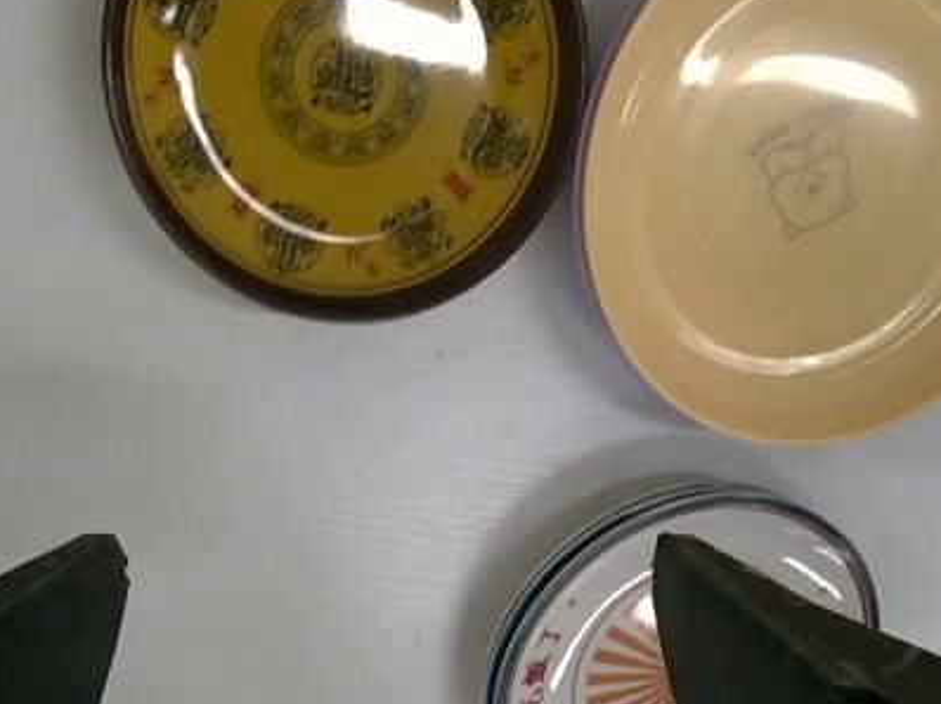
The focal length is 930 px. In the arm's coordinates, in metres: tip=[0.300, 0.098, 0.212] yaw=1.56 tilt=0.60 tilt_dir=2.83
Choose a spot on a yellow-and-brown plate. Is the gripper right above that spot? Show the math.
Yellow-and-brown plate: pixel (341, 74)
Where the gripper would land: (292, 331)
Offset right in the image ≈ 0.019 m
Offset up in the image ≈ 0.085 m
Image right, in the arm's axes = (cos(yaw), sin(yaw)) = (cos(1.56), sin(1.56)) = (0.011, 1.000)
Image up, in the arm's axes = (-sin(yaw), cos(yaw)) = (-1.000, 0.011)
Move = offset right · image right + offset up · image up = 0.019 · (0.011, 1.000) + 0.085 · (-1.000, 0.011) = (-0.085, 0.020) m
Goal = tip + move = (0.300, 0.098) + (-0.085, 0.020) = (0.215, 0.118) m
Length of the move = √((-0.085)² + 0.020²) = 0.087 m
Lined up (within 0.02 m)? 0.087 ≥ 0.02, so no
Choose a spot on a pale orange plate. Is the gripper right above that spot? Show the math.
Pale orange plate: pixel (838, 142)
Where the gripper would land: (292, 331)
Offset right in the image ≈ 0.210 m
Offset up in the image ≈ 0.064 m
Image right, in the arm's axes = (cos(yaw), sin(yaw)) = (cos(1.56), sin(1.56)) = (0.011, 1.000)
Image up, in the arm's axes = (-sin(yaw), cos(yaw)) = (-1.000, 0.011)
Move = offset right · image right + offset up · image up = 0.210 · (0.011, 1.000) + 0.064 · (-1.000, 0.011) = (-0.062, 0.211) m
Goal = tip + move = (0.300, 0.098) + (-0.062, 0.211) = (0.238, 0.309) m
Length of the move = √((-0.062)² + 0.211²) = 0.220 m
Lined up (within 0.02 m)? 0.220 ≥ 0.02, so no
